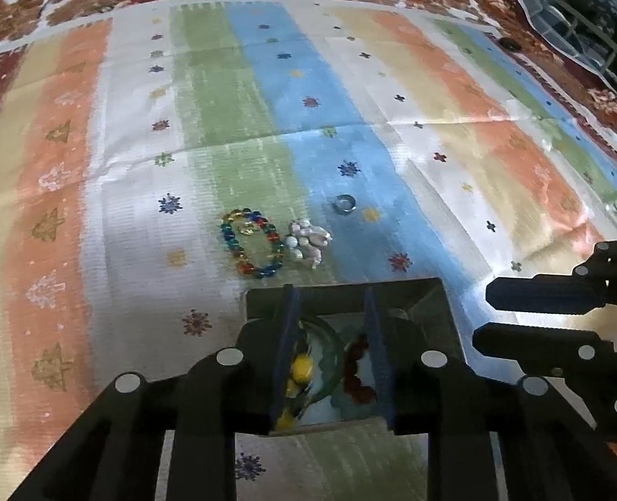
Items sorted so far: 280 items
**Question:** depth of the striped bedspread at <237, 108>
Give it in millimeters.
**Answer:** The photo places the striped bedspread at <237, 108> at a depth of 377 mm.

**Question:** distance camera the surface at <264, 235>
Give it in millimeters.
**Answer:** The distance between the lens and the surface at <264, 235> is 307 mm.

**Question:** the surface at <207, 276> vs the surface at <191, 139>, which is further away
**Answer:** Of the surface at <207, 276> and the surface at <191, 139>, the more remote from the camera is the surface at <191, 139>.

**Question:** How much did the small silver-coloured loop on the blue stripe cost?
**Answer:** I can't tell its price from the photo.

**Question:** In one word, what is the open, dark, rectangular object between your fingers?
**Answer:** Box

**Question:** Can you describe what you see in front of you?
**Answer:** A striped cloth with small star and tree motifs is spread out, with a multicoloured beaded loop, a cluster of pale beads and a small silver-coloured ring lying on it. Closer to me is an open dark container holding more beaded pieces, including yellow and dark red ones. My black gripper fingers reach in from the bottom and the right.

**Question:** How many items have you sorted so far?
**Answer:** 280 items

